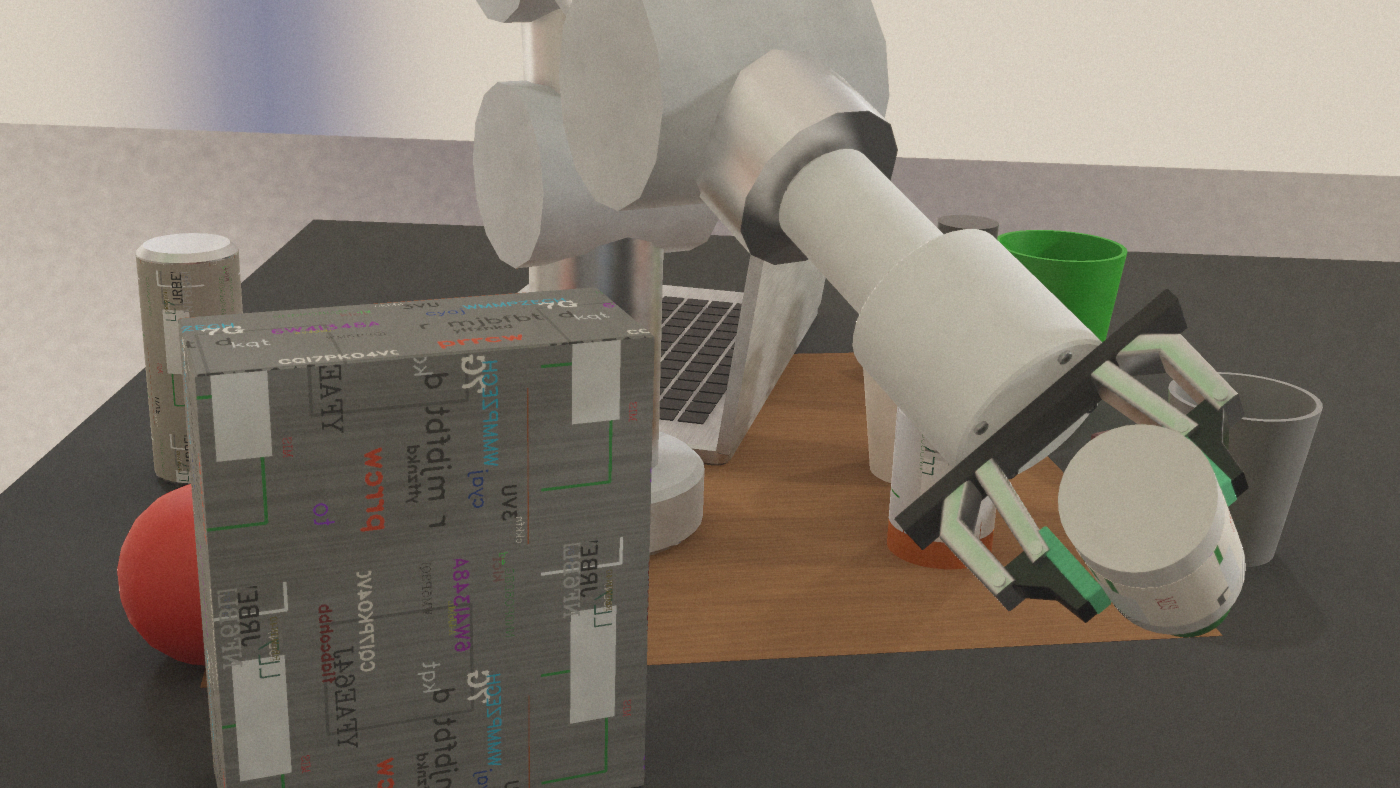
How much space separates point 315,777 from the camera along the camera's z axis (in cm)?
57.1

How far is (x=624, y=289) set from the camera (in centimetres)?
79.1

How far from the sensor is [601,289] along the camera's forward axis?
2.585 feet

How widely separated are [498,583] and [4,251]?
3.667m

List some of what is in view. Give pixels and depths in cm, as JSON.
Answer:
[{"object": "bottle", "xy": [1154, 529], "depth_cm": 44.0}]

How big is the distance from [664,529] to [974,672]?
182mm

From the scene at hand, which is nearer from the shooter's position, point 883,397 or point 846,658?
point 846,658

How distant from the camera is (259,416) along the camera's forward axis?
52.1 centimetres

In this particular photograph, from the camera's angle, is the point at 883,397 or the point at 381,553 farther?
the point at 883,397

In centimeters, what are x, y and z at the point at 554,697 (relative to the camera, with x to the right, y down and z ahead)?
(-5.4, 11.3, 59.7)

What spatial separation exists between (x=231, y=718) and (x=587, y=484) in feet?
0.480

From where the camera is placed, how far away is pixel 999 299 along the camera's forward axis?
20.02 inches

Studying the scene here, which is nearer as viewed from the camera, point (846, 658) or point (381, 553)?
point (381, 553)

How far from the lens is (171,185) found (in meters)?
4.583

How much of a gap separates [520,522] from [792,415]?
478mm

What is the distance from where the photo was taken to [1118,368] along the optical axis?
0.502 meters

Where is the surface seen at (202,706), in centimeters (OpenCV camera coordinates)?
(-20.9, 13.1, 67.1)

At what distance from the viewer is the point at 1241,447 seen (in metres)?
0.803
